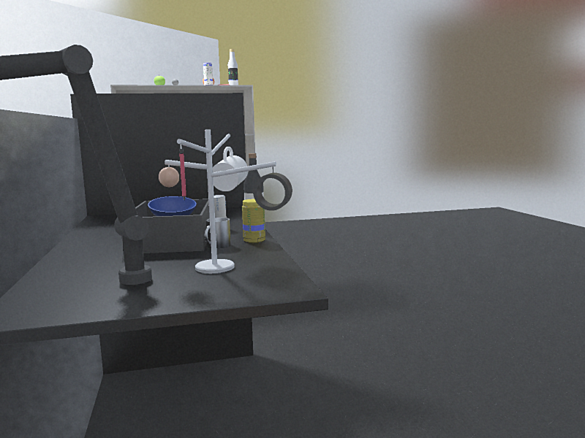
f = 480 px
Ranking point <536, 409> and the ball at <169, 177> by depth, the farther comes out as point <536, 409>.
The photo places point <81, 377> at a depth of 199 cm.
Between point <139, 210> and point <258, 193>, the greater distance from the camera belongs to point <139, 210>.
